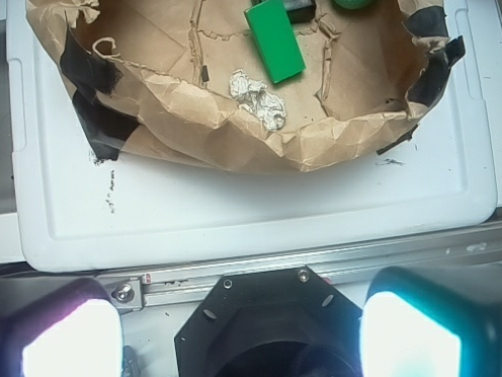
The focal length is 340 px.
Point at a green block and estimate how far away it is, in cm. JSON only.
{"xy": [274, 39], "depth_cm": 26.1}
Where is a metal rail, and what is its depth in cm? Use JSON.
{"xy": [348, 257], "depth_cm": 27.5}
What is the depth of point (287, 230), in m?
0.276
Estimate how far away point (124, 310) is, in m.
0.274
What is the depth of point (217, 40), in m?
0.284
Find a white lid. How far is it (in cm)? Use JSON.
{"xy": [255, 205], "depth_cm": 27.7}
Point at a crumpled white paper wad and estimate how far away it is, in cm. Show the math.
Pixel: (259, 99)
Endpoints: (230, 76), (284, 122)
Size in the image = √((284 - 230)² + (122 - 76)²) = 71 px
Actual size ≈ 5.7 cm
Depth = focal length · actual size / size in the image = 340 · 5.7 / 71 = 27.3 cm
